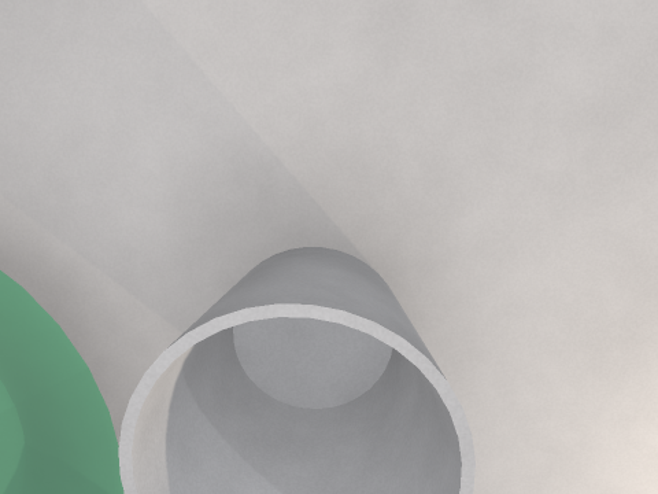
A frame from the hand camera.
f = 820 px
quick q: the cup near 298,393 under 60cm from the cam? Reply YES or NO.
YES

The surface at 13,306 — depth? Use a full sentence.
Measured from the camera, the surface at 13,306 is 23.9cm away.

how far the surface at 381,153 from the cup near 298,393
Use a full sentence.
The vector from the surface at 381,153 to the cup near 298,393 has a length of 8.0cm.

